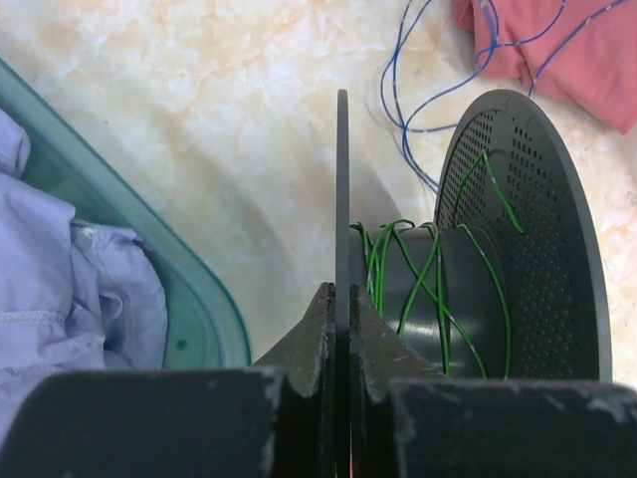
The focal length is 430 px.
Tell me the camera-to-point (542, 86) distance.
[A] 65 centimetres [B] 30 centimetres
B

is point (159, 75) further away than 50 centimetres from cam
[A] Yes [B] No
B

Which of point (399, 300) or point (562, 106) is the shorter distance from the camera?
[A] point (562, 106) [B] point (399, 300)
B

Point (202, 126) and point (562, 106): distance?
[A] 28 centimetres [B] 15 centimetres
A

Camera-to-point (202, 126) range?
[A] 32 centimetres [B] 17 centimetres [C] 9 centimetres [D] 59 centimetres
A

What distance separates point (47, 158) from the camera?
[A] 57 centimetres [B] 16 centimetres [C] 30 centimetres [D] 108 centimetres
C

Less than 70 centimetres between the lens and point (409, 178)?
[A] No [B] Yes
B

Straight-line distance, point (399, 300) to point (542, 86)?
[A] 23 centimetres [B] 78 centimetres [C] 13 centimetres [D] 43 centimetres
A

